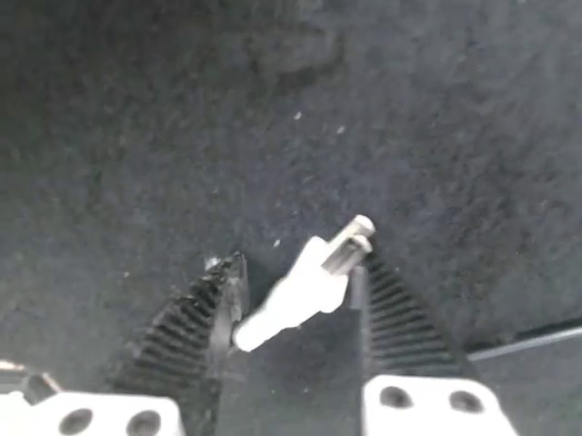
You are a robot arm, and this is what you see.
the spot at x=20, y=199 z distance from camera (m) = 0.107
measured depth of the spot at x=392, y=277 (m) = 0.110
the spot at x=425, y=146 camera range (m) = 0.109
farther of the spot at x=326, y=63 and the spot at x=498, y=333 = spot at x=498, y=333
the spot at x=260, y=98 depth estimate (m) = 0.101
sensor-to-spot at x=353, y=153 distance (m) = 0.108
